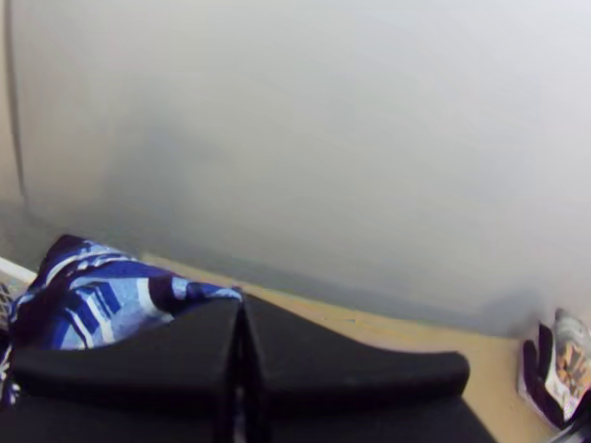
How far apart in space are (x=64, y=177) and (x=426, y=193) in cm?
73.8

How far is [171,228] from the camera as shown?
66.0 cm

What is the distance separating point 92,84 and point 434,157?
2.003ft

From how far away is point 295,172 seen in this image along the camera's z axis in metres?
0.573

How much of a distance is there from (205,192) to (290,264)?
242mm

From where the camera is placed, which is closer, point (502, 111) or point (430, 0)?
point (430, 0)

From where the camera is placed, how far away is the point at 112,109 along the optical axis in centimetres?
49.4

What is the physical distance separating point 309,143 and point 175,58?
0.838 ft

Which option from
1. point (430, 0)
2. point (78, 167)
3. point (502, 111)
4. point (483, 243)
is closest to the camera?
point (430, 0)

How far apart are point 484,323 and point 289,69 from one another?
89.6cm

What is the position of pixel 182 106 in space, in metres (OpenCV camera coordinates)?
(-0.180, -0.188, 0.497)

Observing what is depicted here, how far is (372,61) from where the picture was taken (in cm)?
44.7

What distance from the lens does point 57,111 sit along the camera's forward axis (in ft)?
1.599

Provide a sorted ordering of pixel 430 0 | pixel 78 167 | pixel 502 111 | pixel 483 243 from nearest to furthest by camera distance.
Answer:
pixel 430 0, pixel 502 111, pixel 78 167, pixel 483 243

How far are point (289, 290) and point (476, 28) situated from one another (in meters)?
0.657

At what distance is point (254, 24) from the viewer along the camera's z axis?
0.414 metres

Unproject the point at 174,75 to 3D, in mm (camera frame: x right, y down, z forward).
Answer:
(-183, -231, 462)

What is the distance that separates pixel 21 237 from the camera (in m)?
0.706

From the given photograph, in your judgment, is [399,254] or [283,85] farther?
[399,254]

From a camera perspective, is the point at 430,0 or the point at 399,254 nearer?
the point at 430,0

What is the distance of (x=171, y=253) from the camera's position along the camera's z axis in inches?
27.72

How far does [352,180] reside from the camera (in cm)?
58.3

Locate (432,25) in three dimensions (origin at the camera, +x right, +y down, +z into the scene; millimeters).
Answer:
(214, -282, 402)
